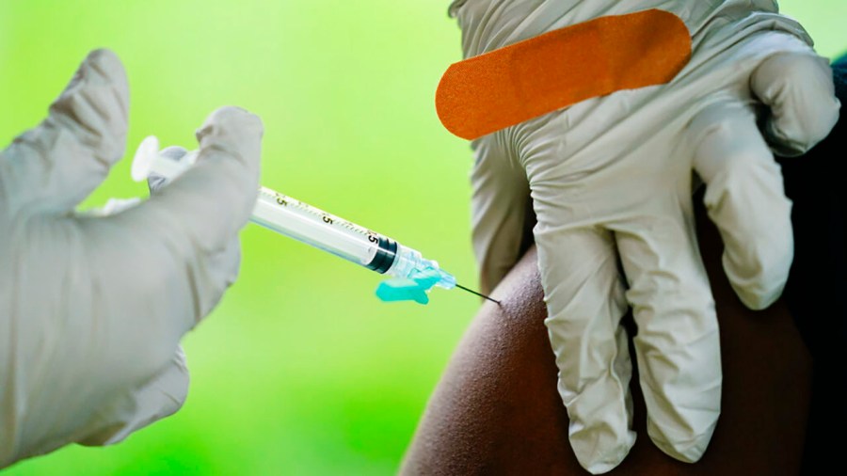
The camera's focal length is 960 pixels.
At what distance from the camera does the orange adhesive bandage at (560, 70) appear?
26.7 centimetres
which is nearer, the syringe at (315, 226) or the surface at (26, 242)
The surface at (26, 242)
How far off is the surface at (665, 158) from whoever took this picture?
25.1 centimetres
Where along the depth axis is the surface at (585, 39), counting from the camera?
26.5 centimetres
